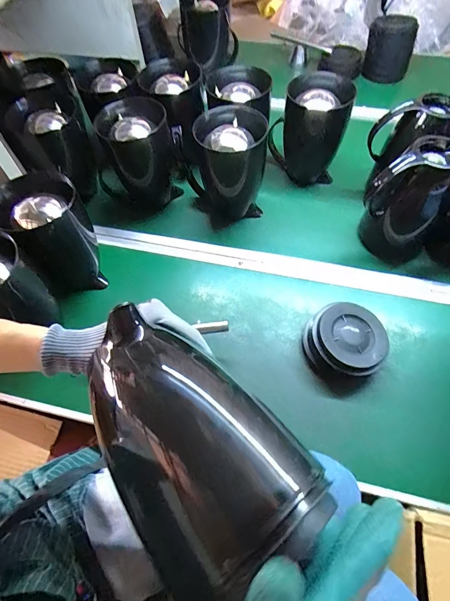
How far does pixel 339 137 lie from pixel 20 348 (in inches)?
27.43

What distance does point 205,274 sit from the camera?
0.658m

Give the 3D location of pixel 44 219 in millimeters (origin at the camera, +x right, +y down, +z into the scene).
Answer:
(-276, -123, 516)

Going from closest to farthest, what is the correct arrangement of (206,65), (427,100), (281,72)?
(427,100) < (206,65) < (281,72)

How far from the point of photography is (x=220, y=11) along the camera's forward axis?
0.876m

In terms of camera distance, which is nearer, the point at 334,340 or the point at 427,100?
the point at 334,340

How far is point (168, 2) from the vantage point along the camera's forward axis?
1.297 m

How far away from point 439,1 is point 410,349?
4.560 feet

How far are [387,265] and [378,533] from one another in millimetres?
577

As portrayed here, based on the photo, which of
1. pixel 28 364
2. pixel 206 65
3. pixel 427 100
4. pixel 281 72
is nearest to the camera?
pixel 28 364

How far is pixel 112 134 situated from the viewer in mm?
600

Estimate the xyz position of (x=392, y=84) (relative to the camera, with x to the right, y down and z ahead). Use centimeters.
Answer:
(50.1, -64.4, 101.1)

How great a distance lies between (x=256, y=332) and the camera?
0.587m

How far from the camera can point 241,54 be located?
107.3cm

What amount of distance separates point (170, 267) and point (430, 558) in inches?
23.02

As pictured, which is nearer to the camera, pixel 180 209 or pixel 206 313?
pixel 206 313

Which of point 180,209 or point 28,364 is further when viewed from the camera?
point 180,209

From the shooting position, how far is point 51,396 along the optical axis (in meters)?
0.569

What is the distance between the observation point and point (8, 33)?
83.9 cm

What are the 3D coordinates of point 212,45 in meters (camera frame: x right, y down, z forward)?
(-0.032, -0.681, 0.902)

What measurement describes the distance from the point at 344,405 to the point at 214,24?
38.92 inches

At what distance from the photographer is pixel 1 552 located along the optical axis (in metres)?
0.334

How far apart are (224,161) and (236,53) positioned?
2.115 ft
